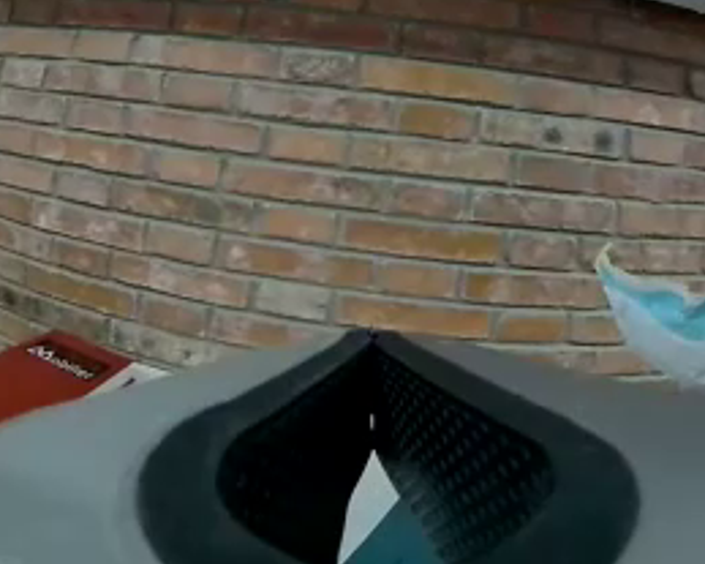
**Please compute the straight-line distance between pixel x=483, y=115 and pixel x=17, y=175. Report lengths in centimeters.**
79.2 centimeters.

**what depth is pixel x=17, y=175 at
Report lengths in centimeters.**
60.0 centimeters.

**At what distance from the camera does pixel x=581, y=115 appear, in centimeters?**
52.6 centimeters.

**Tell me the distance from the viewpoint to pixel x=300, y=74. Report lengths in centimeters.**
53.0 centimeters.

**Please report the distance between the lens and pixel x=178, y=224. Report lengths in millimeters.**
605 millimeters.

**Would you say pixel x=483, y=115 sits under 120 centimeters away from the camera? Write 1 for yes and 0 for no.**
1

